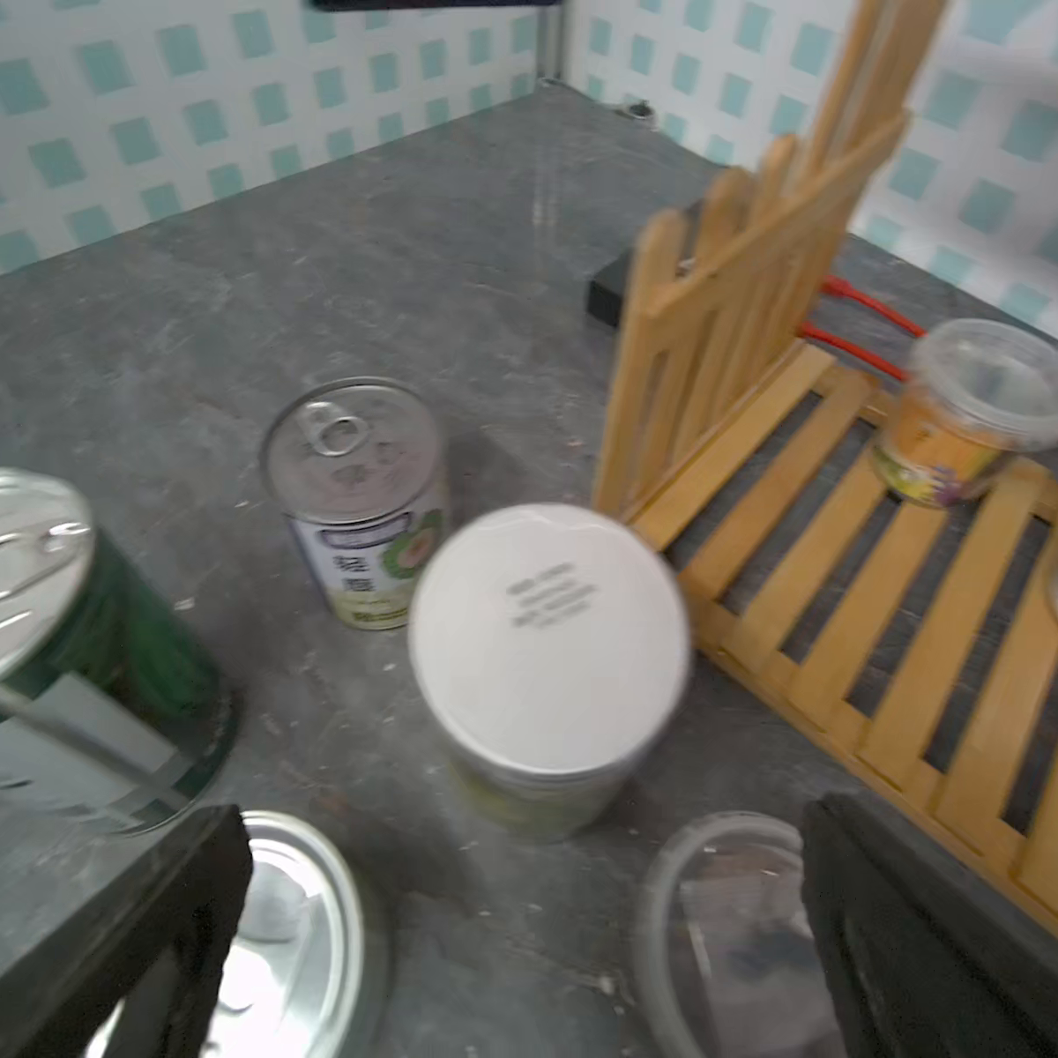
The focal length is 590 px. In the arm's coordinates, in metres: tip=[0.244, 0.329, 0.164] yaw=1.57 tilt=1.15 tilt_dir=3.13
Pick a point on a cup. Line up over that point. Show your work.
Cup: at (724, 906)
Spot straight below the gripper: (513, 952)
Offset right in the picture: about 0.061 m
Offset up in the picture: about 0.007 m
Picture right, in the arm's axes = (cos(yaw), sin(yaw)) = (cos(1.57), sin(1.57)) = (0.001, 1.000)
Picture up, in the arm's axes = (-sin(yaw), cos(yaw)) = (-1.000, 0.001)
Move = offset right * picture right + offset up * picture up = 0.061 * (0.001, 1.000) + 0.007 * (-1.000, 0.001) = (-0.007, 0.061) m
Target = tip + move = (0.244, 0.329) + (-0.007, 0.061) = (0.237, 0.390) m
Length of the move = sqrt((-0.007)^2 + 0.061^2) = 0.061 m
Lined up to begin with (within 0.02 m)? 0.061 >= 0.02, so no
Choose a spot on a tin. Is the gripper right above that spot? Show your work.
Tin: at (301, 935)
Spot straight below the gripper: (513, 952)
Offset right in the picture: about -0.061 m
Offset up in the picture: about -0.002 m
Picture right, in the arm's axes = (cos(yaw), sin(yaw)) = (cos(1.57), sin(1.57)) = (0.001, 1.000)
Picture up, in the arm's axes = (-sin(yaw), cos(yaw)) = (-1.000, 0.001)
Move = offset right * picture right + offset up * picture up = -0.061 * (0.001, 1.000) + (-0.002) * (-1.000, 0.001) = (0.002, -0.061) m
Target = tip + move = (0.244, 0.329) + (0.002, -0.061) = (0.246, 0.268) m
Length of the move = sqrt(0.002^2 + (-0.061)^2) = 0.061 m
Lined up (within 0.02 m)? 0.061 >= 0.02, so no
